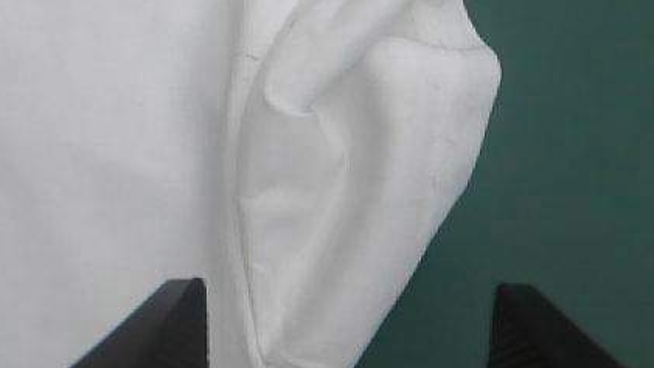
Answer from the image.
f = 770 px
Prompt: In which direction and by how much should the end effector translate sideways to align with the white T-shirt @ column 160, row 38? Reply in plain English.
Response: 7 centimetres to the left to line up with the white T-shirt.

Prompt: what depth is the white T-shirt at
Reply in plain English.
Response: Depth: 30 centimetres.

